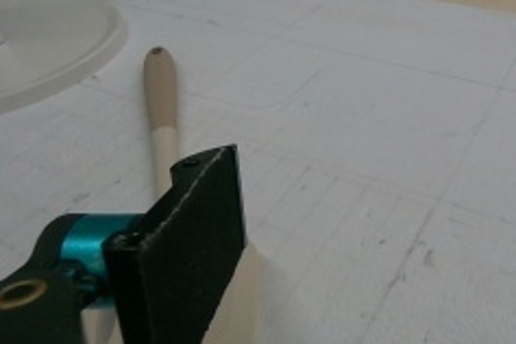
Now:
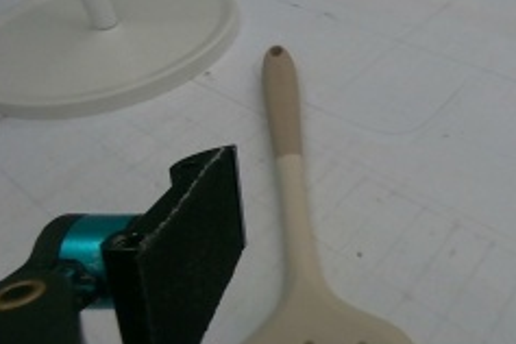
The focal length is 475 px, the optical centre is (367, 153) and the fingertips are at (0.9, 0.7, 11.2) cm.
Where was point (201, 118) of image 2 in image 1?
[85, 112]
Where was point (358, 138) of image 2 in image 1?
[229, 113]
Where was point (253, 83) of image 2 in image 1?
[136, 80]
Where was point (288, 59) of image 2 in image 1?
[168, 57]
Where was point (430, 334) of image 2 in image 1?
[278, 247]
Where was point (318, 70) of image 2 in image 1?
[198, 66]
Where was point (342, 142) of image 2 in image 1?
[215, 118]
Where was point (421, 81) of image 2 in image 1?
[289, 66]
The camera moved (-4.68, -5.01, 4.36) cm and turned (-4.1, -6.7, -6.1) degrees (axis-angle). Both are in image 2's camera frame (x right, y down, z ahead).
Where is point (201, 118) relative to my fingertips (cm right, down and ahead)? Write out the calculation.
Same point in image 1: (85, 112)
Lens distortion: small
Without the rotation = (85, 112) rotated by (4.1, 6.7, 6.1) degrees = (160, 55)
Disparity in y = 55 - 118 = -63 px
Pixels from centre = 55 - 153 = -98 px
Depth = (focal length * move down - pixels from centre * move ahead) / disparity = (475 * (-5.01) - (-98) * 4.36) / (-63) = (-2379.75 - (-427.28)) / (-63) = -1952.47 / (-63) = 31.0 cm
Right of the camera = (x - centre x) * depth / focal length = (201 - 367) * 31.0 / 475 = -10.8 cm
Down from the camera = (y - centre y) * depth / focal length = (118 - 153) * 31.0 / 475 = -2.3 cm
From the fingertips = (right, down, depth) - fingertips = (-10.8, -2.3, 31.0) - (0.9, 0.7, 11.2) = (-11.7, -3.0, 19.8) cm
Between the fingers? no
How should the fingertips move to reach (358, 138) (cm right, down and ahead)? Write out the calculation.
Same point in image 1: (229, 113)
Lens distortion: small
Without the rotation = (229, 113) rotated by (4.1, 6.7, 6.1) degrees = (293, 69)
Disparity in y = 69 - 138 = -69 px
Pixels from centre = 69 - 153 = -84 px
Depth = (focal length * move down - pixels from centre * move ahead) / disparity = (475 * (-5.01) - (-84) * 4.36) / (-69) = (-2379.75 - (-366.24)) / (-69) = -2013.51 / (-69) = 29.2 cm
Right of the camera = (x - centre x) * depth / focal length = (358 - 367) * 29.2 / 475 = -0.6 cm
Down from the camera = (y - centre y) * depth / focal length = (138 - 153) * 29.2 / 475 = -0.9 cm
From the fingertips = (right, down, depth) - fingertips = (-0.6, -0.9, 29.2) - (0.9, 0.7, 11.2) = (-1.5, -1.6, 18.0) cm
Between the fingers? no
